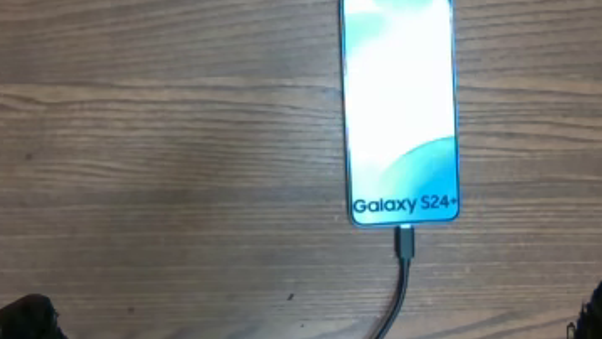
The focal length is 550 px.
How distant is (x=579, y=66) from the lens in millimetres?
370

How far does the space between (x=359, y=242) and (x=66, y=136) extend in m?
0.204

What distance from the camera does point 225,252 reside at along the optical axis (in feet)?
1.203

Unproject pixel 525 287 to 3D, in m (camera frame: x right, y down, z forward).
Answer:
(0.157, 0.082, 0.378)

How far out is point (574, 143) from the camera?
373 millimetres

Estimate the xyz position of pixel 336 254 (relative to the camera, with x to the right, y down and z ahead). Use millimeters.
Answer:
(24, 56, 370)

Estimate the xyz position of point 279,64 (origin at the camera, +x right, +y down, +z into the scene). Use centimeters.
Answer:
(-1.4, -7.0, 36.0)

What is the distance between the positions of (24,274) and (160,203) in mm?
97

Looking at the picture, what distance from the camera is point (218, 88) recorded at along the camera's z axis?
0.359 metres

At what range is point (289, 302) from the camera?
0.371m

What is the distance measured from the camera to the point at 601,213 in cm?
37.7

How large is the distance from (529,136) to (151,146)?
0.841ft

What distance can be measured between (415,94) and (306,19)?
0.290 feet

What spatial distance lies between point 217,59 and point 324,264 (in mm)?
153

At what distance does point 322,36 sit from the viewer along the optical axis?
360mm

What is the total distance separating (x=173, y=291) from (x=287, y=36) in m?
0.184

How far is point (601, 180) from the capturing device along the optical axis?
0.376 m

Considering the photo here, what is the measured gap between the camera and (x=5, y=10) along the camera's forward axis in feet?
1.149
